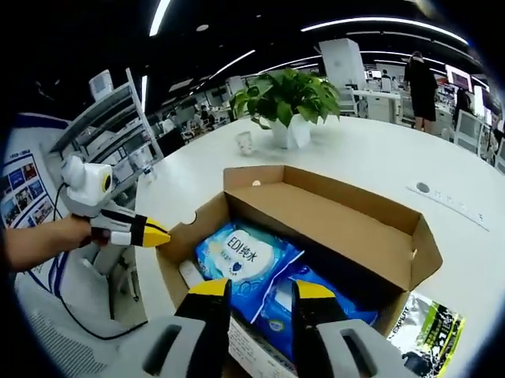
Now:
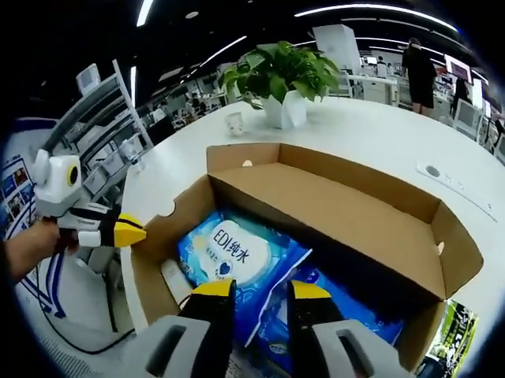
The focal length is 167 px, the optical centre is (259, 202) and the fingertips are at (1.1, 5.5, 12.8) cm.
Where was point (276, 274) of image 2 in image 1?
[276, 269]
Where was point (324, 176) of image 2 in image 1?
[321, 195]
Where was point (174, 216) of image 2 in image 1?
[195, 224]
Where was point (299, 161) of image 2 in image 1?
[300, 181]
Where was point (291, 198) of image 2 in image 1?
[291, 214]
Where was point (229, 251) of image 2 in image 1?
[240, 253]
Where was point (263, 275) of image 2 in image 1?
[267, 271]
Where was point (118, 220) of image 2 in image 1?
[146, 225]
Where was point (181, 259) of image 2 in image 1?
[199, 260]
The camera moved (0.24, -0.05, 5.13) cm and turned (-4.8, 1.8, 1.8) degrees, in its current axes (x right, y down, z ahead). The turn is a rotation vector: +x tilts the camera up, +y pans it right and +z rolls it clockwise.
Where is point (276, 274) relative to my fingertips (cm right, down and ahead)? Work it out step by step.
In image 1: (276, 269)
Lens distortion: small
Without the rotation = (276, 269) rotated by (4.8, -1.8, -1.8) degrees = (272, 253)
Parallax in y = 253 − 274 = -21 px
Pixels from centre = 253 − 202 = 51 px
Depth = (focal length × move down − pixels from centre × move ahead) ÷ parallax = (167 × (-0.05) − 51 × 5.13) ÷ (-21) = (-8.35 − 261.63) ÷ (-21) = -269.98 ÷ (-21) = 12.9 cm
Right of the camera ≈ 1.4 cm
Down from the camera ≈ 6.0 cm
Offset = (right, down, depth) − fingertips = (1.4, 6.0, 12.9) − (1.1, 5.5, 12.8) = (0.3, 0.5, 0.1) cm
Between the fingers? yes
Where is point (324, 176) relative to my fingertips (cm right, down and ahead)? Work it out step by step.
In image 1: (321, 195)
Lens distortion: small
Without the rotation = (321, 195) rotated by (4.8, -1.8, -1.8) degrees = (315, 179)
Parallax in x = 315 − 324 = -9 px, too small to triangulate
Depth by eye ≈ 25.5 cm
Right of the camera ≈ 10.6 cm
Down from the camera ≈ -4.2 cm
Offset = (right, down, depth) − fingertips = (10.6, -4.2, 25.5) − (1.1, 5.5, 12.8) = (9.5, -9.7, 12.7) cm
Between the fingers? no
